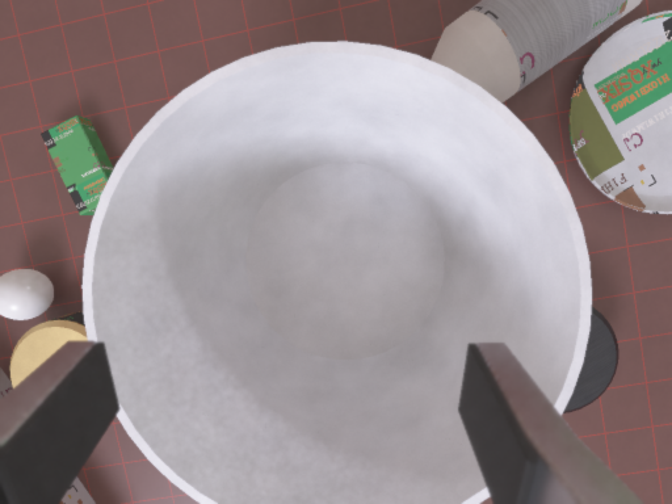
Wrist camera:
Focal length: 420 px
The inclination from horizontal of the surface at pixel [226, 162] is 82°.
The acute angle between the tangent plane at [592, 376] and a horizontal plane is 0°.
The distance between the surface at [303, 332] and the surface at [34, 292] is 20.6 centimetres.
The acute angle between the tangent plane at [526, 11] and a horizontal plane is 7°.
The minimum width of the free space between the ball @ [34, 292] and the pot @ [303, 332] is 14.0 centimetres.
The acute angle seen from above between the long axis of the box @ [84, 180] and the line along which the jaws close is 65°.
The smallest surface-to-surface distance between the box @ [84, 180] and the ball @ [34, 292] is 5.8 centimetres.
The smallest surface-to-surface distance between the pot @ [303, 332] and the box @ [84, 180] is 9.2 centimetres.
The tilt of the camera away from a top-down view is 6°.
